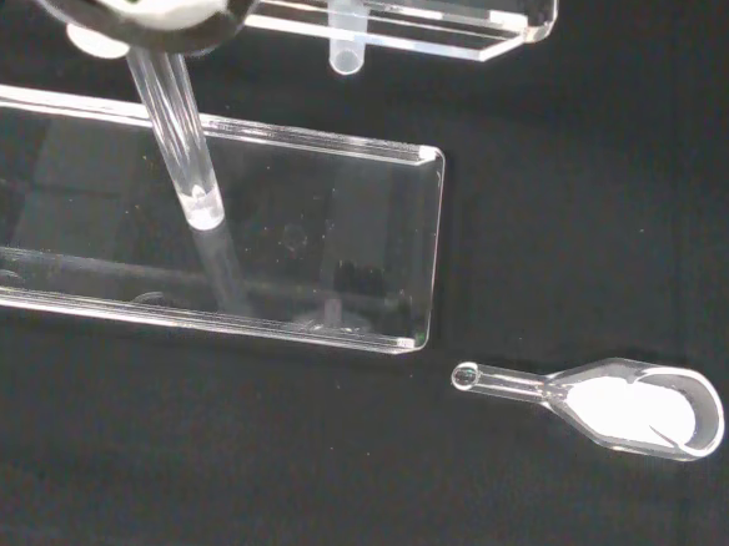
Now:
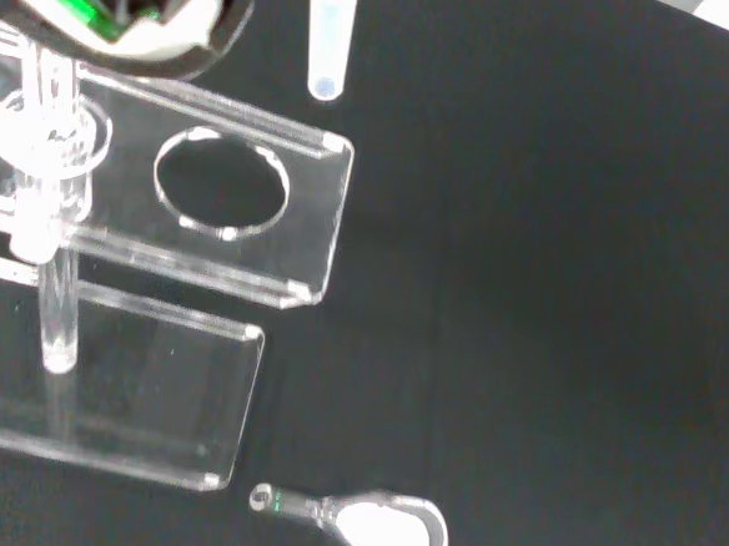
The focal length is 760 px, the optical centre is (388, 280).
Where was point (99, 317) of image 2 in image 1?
[244, 157]
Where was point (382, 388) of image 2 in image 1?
[609, 217]
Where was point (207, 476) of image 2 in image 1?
[397, 344]
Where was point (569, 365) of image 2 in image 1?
out of view
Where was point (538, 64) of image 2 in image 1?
out of view
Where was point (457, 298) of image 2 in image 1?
[702, 86]
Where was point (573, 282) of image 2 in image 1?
out of view
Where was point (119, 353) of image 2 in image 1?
[273, 202]
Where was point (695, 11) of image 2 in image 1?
out of view
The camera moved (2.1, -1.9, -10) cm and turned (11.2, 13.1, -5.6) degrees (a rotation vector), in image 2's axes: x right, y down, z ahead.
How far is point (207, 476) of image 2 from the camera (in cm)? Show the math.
In image 1: (397, 344)
Lens distortion: small
Corrected for the turn = (397, 344) rotated by (-11.2, -13.1, 5.6) degrees = (203, 494)
Disparity in y = 494 − 476 = 18 px
Pixels from centre = 494 − 280 = 214 px
Depth = (focal length × move down − pixels from centre × move ahead) ÷ disparity = (760 × (-1.9) − 214 × (-10)) ÷ 18 = (-1444 − (-2140)) ÷ 18 = 696 ÷ 18 = 38.7 cm
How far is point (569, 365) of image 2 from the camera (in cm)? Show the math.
In image 1: out of view, so can't triangulate
Depth by eye ≈ 51.3 cm
